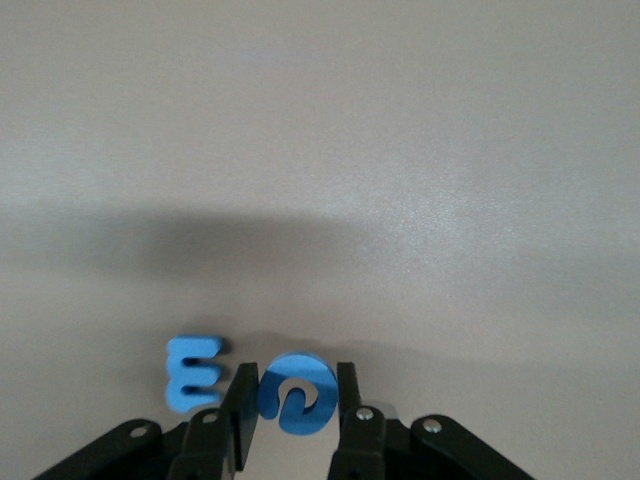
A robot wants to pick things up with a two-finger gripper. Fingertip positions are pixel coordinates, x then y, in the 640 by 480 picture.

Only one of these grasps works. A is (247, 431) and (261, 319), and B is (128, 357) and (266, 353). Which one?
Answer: B

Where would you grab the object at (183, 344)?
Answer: [[184, 440], [200, 299]]

